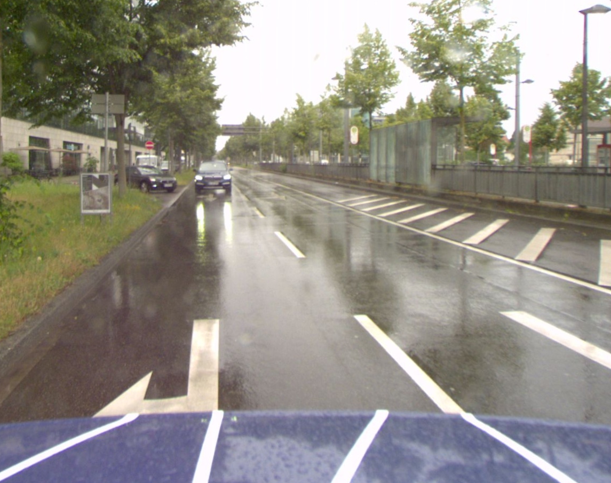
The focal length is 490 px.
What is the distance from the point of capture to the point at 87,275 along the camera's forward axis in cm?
643

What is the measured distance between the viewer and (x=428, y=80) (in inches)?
660

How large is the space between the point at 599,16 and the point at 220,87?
26807mm

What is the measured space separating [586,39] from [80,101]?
15486 millimetres

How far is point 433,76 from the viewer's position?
16.7 metres

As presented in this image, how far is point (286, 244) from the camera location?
1011 centimetres

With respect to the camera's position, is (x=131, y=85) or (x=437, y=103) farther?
(x=437, y=103)

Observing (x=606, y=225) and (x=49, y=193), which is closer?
(x=606, y=225)

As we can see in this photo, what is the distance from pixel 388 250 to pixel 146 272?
448 cm

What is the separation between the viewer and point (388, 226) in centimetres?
1288

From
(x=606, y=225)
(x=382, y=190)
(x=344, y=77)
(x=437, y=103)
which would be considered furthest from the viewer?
(x=437, y=103)

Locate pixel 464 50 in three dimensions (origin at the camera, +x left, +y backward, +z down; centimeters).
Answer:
(-497, -1619, -620)

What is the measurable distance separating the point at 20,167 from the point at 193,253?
30.9m

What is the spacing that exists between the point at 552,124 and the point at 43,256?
51.5 metres

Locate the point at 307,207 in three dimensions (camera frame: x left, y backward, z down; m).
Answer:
(0.09, -17.41, -1.24)

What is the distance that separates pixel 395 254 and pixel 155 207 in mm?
9152

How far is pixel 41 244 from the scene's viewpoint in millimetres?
6582

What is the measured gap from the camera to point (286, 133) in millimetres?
55088

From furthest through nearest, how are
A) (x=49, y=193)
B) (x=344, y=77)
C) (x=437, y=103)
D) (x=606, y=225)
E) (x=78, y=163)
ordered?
(x=437, y=103), (x=78, y=163), (x=344, y=77), (x=49, y=193), (x=606, y=225)

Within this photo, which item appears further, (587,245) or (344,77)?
(344,77)

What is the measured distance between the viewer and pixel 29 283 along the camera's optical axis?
542 cm

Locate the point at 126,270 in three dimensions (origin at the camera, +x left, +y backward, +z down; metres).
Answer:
(2.93, -7.58, 0.48)

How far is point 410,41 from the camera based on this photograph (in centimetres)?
1705
